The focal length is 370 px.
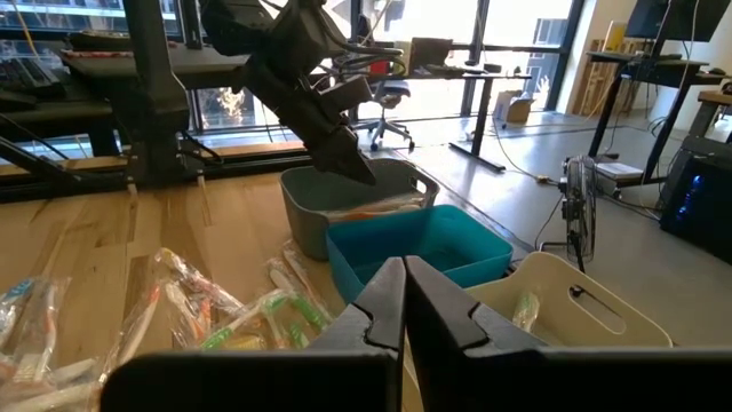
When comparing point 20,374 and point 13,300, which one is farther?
point 13,300

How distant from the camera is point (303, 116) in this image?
0.439 m

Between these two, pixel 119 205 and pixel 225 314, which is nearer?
pixel 225 314

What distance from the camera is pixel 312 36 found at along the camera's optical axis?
1.236 feet

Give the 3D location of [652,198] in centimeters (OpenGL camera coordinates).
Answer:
(208.2, 5.6, -274.9)

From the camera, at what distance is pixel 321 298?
413mm

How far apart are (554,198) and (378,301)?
291.3cm

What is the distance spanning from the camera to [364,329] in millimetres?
64

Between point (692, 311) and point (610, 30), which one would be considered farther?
point (610, 30)

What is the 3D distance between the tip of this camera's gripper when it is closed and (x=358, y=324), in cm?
4.6

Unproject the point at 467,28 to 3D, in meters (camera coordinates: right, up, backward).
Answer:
(0.985, 1.880, -3.901)

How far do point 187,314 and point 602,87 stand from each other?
18.226 feet

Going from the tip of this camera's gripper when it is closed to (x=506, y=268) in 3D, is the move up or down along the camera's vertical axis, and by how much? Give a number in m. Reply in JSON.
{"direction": "down", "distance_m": 0.049}

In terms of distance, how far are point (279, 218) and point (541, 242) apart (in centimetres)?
192.8

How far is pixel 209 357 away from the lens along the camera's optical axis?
0.114 feet

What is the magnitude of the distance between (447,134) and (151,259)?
3.636 meters

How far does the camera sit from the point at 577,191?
1.807 m

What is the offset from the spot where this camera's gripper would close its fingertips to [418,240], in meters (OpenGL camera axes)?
(0.048, -0.028, -0.386)

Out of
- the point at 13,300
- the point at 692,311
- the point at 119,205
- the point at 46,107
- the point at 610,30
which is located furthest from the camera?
the point at 610,30

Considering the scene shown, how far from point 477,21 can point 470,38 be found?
7.32 inches

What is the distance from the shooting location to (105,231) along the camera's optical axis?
505 millimetres

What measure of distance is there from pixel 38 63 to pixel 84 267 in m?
0.940

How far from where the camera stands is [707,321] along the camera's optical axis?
165.2cm

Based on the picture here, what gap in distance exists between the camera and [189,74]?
3.146 ft

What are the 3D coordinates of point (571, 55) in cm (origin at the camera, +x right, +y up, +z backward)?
(248.7, 189.8, -464.2)

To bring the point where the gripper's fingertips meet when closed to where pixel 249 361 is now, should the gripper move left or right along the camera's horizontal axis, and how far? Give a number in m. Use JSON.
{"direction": "left", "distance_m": 0.022}

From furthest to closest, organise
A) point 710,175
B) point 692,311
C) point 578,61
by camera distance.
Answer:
point 578,61, point 710,175, point 692,311
